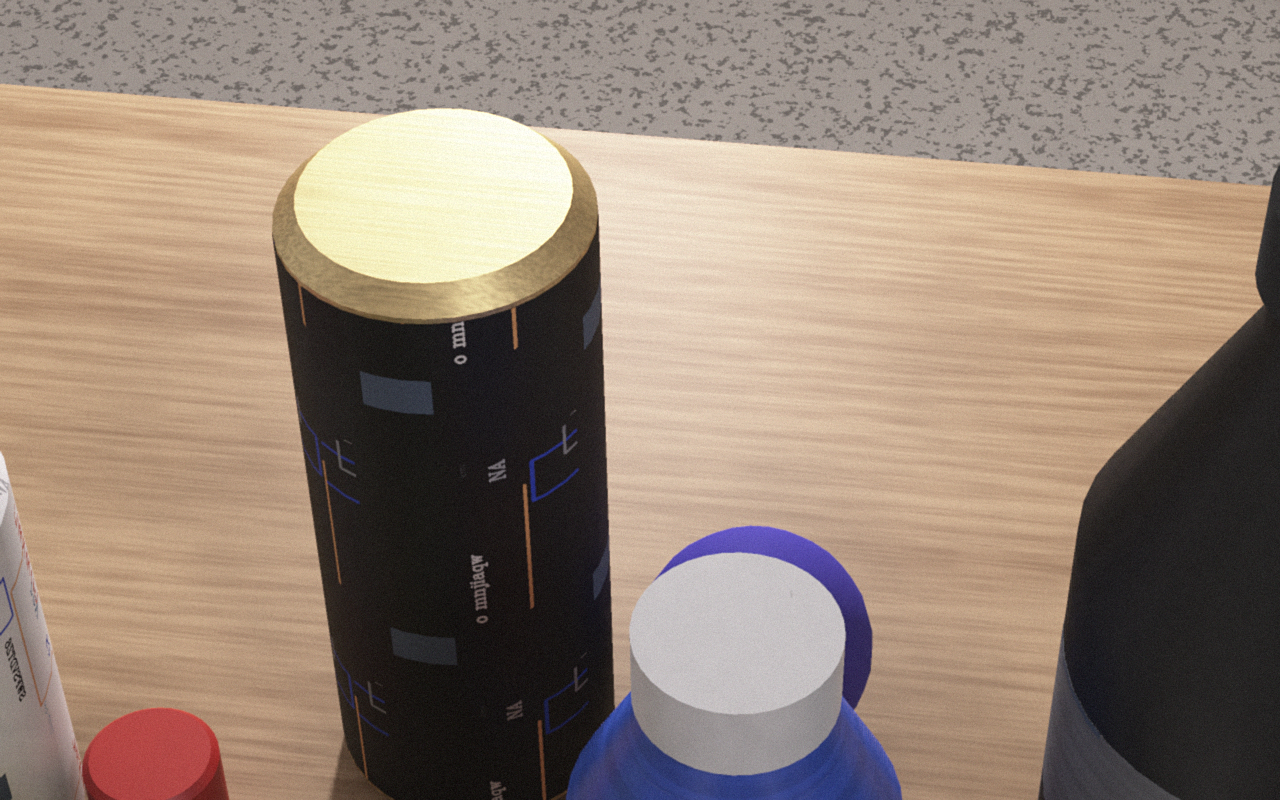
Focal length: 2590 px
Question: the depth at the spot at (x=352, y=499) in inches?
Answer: About 17.2 inches

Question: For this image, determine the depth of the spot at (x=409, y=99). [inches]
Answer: About 74.3 inches

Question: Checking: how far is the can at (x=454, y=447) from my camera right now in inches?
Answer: About 16.6 inches

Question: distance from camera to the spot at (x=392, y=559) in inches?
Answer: About 17.4 inches

